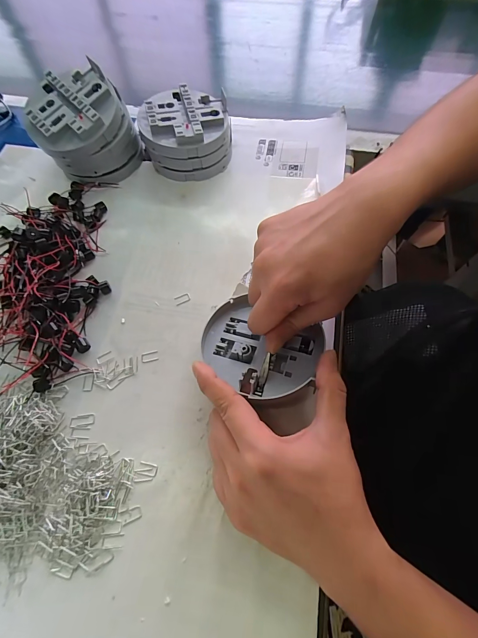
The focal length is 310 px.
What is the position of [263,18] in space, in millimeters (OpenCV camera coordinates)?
(43, -540, 550)

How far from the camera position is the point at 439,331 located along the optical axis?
37.2 centimetres

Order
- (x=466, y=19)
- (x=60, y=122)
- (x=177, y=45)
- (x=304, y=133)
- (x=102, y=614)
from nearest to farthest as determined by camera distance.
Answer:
(x=102, y=614)
(x=60, y=122)
(x=304, y=133)
(x=466, y=19)
(x=177, y=45)

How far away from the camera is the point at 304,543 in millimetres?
192

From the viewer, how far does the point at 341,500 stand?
188 mm

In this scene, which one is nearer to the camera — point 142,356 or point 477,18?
point 142,356

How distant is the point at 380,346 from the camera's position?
403 mm

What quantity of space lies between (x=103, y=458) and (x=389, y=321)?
1.206 feet

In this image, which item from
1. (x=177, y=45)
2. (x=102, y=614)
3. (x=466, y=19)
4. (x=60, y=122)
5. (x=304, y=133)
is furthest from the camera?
(x=177, y=45)

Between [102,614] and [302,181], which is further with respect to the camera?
[302,181]

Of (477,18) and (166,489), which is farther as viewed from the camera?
(477,18)

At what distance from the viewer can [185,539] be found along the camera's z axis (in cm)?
22.9

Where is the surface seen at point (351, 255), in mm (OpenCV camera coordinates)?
(78, -44, 212)

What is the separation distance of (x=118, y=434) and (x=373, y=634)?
22.1 centimetres

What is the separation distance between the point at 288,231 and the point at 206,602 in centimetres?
27.0

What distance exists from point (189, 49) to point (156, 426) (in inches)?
36.25

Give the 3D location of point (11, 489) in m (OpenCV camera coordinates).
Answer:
(-0.174, 0.130, 0.233)

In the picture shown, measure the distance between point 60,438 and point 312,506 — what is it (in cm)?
20.9

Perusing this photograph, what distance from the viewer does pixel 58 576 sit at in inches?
8.68

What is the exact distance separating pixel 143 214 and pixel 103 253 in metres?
0.07

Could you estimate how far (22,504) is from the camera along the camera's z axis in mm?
233

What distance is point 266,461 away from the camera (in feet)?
0.62

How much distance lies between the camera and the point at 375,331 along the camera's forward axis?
0.41 metres
